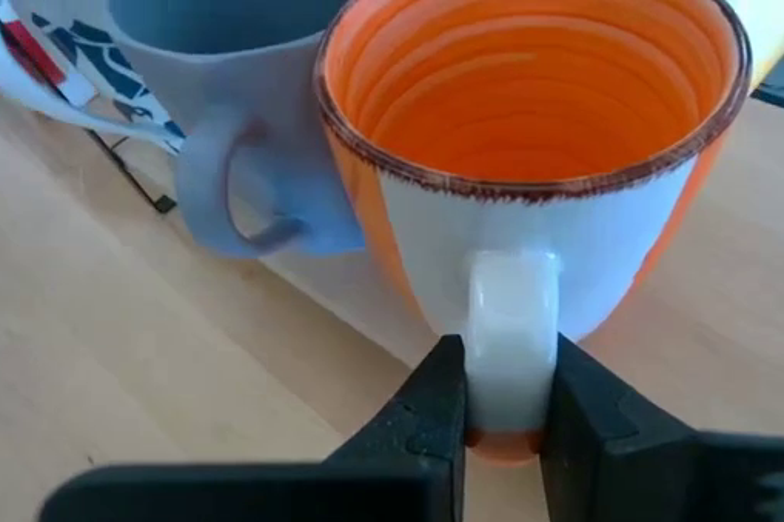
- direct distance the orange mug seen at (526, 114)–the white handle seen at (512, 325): 0.08 m
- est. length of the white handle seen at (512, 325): 0.03 m
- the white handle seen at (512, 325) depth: 0.09 m
